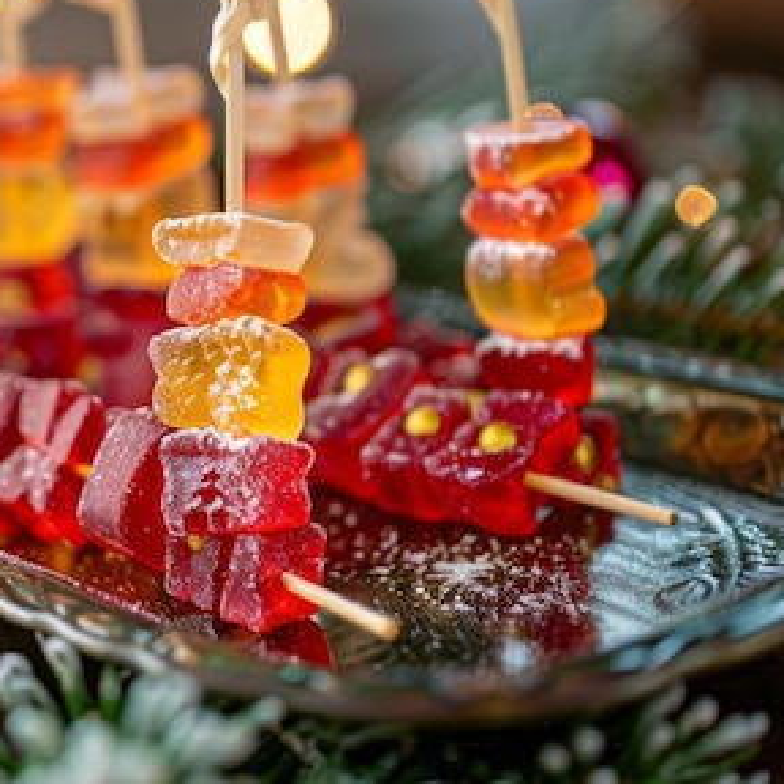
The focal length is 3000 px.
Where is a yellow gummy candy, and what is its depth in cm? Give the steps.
Pixel: (232, 377)
Opposite edges: (156, 371), (303, 382)
Size in the image = sqrt((303 - 156)**2 + (382 - 371)**2) = 147 px
Actual size ~ 2.5 cm
Depth = focal length * actual size / size in the image = 3000 * 2.5 / 147 = 51.0 cm
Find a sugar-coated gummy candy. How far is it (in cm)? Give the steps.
Pixel: (129, 488)
Opposite edges: (126, 553), (129, 409)
Size in the image = sqrt((129 - 126)**2 + (553 - 409)**2) = 144 px
Actual size ~ 2.6 cm
Depth = focal length * actual size / size in the image = 3000 * 2.6 / 144 = 54.2 cm
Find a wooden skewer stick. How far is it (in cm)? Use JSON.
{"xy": [230, 55], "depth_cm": 52.1}
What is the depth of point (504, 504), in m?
0.543
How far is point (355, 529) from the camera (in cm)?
55.8
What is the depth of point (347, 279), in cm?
62.3
